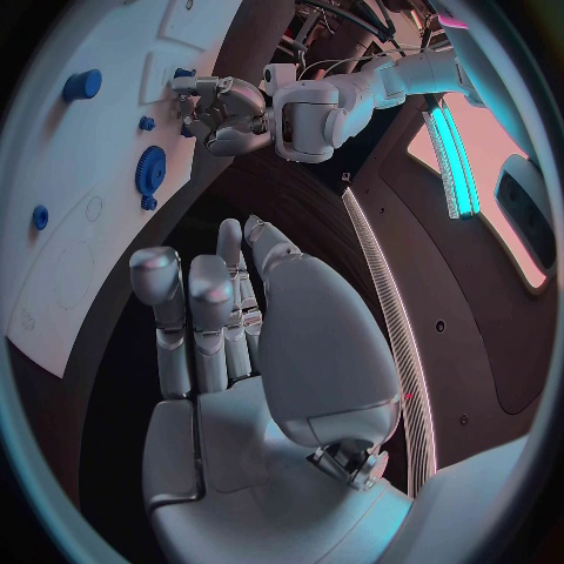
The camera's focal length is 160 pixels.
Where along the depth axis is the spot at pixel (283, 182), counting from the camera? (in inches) 64.6in.
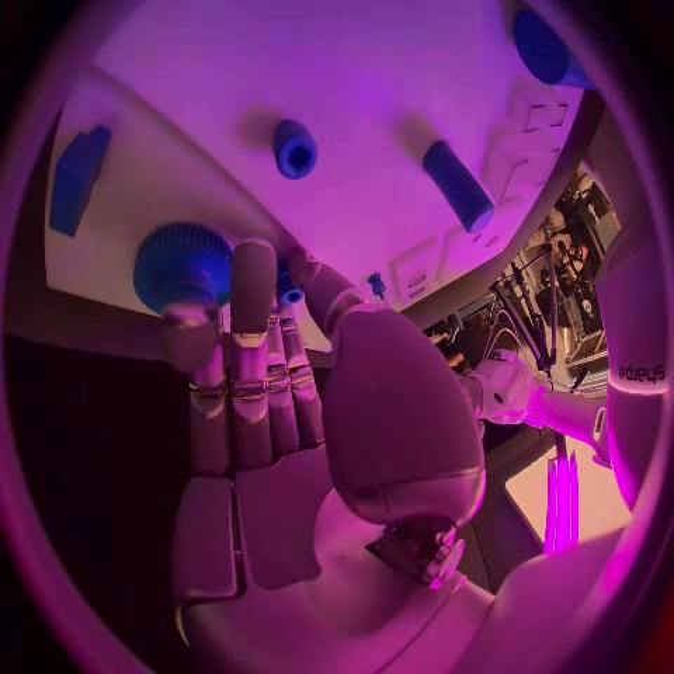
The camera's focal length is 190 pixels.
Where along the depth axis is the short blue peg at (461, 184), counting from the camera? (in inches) 2.4in.
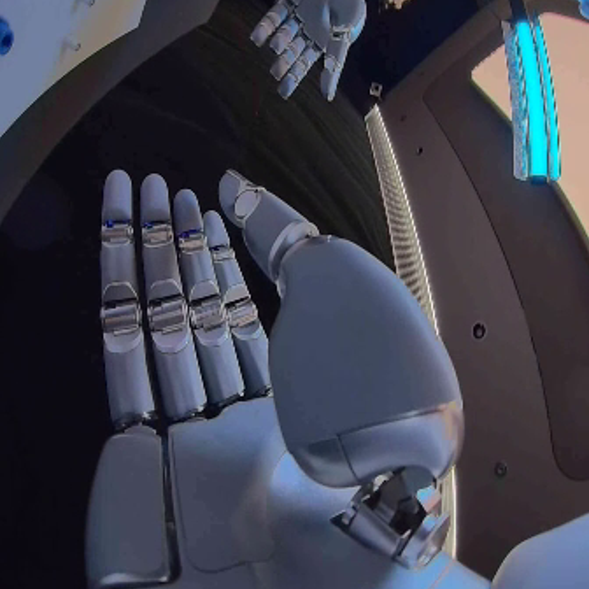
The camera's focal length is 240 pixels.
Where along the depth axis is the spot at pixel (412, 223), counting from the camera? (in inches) 65.3in.
